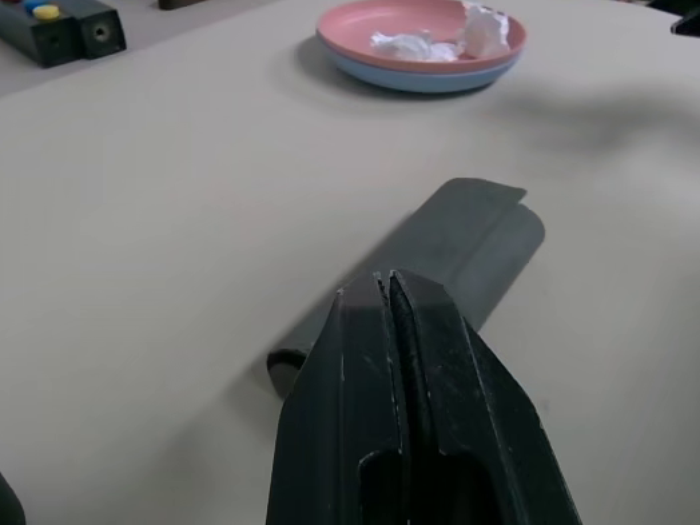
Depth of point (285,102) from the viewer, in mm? 422 millimeters from the camera.
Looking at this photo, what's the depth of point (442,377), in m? I'd say 0.066 meters.
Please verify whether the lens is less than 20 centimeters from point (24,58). no
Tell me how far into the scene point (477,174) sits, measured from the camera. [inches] Roughly 13.9 inches from the viewpoint.
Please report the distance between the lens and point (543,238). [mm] 284 millimeters or so.
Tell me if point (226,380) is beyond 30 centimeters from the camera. no
